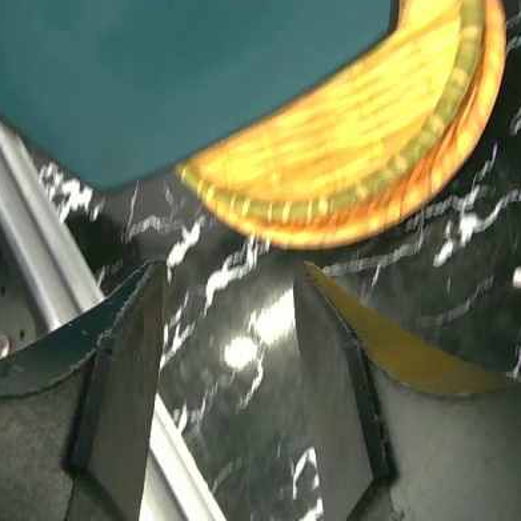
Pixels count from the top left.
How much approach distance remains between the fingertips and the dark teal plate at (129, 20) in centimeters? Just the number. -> 10.2
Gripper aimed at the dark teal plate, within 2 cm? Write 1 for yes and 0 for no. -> 0
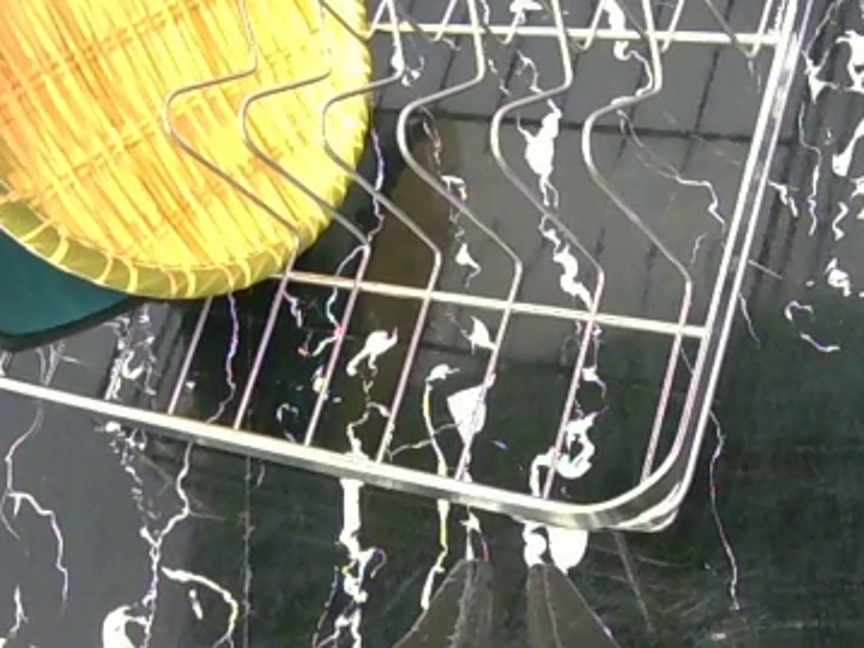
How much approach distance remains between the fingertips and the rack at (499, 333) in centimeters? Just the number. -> 17.7
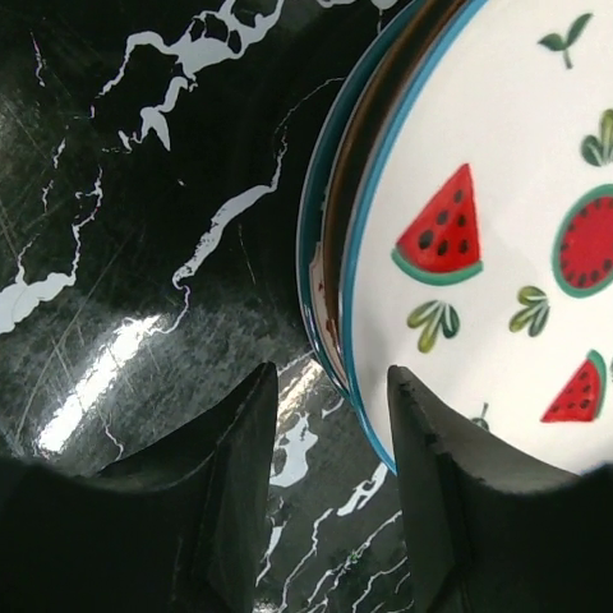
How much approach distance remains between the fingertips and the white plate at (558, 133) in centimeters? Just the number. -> 5.9
